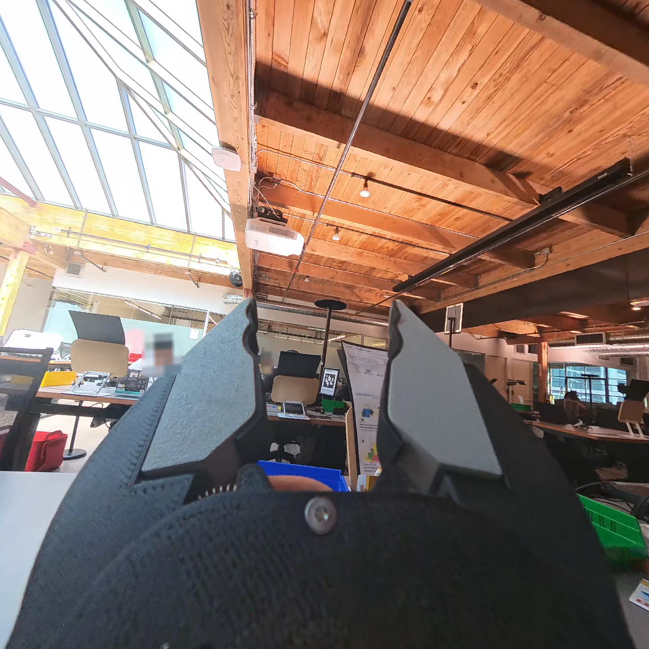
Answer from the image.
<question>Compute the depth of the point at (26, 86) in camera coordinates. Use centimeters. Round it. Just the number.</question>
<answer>383</answer>
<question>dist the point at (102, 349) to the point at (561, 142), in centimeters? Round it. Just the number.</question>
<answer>423</answer>
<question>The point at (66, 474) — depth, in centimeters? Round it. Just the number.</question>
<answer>73</answer>
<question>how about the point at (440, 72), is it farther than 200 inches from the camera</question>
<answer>No</answer>
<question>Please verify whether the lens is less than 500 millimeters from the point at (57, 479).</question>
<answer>No</answer>
